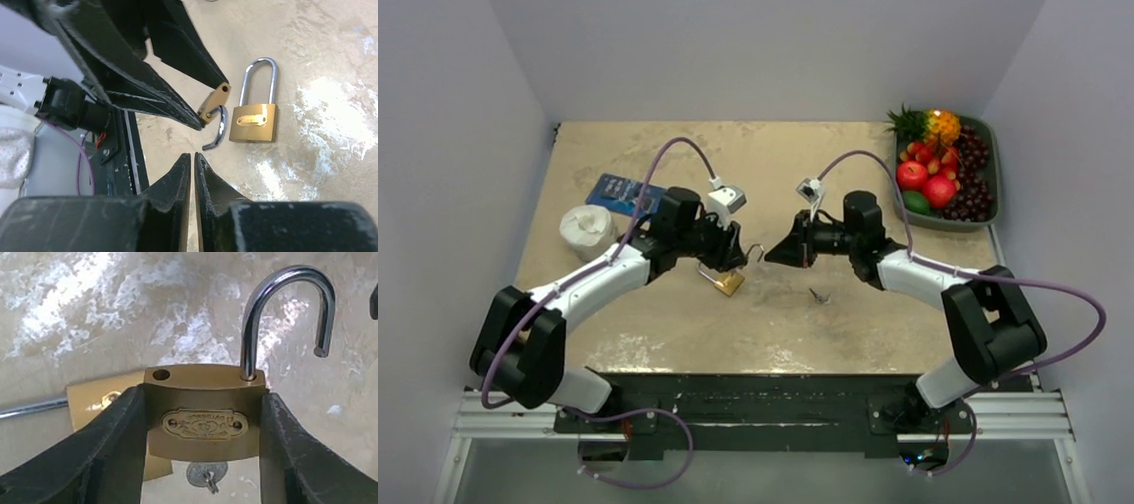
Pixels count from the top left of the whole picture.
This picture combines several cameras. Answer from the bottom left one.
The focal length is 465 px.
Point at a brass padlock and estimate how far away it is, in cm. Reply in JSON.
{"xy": [203, 421], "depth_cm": 14.2}
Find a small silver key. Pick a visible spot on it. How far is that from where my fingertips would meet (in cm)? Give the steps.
Where the fingertips would meet: at (202, 400), depth ≈ 14.8 cm
Small silver key: at (207, 477), depth ≈ 16.5 cm
Forward = object depth - fingertip depth = 16.5 - 14.8 = 1.7 cm
Right of the fingertips ≈ 0.1 cm
Down from the fingertips ≈ 3.0 cm
Total distance = √(forward² + right² + down²) = √(1.7² + 0.1² + 3.0²) = 3.4 cm
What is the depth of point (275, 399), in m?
0.132
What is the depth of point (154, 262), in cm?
26.0
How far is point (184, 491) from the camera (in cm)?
25.7
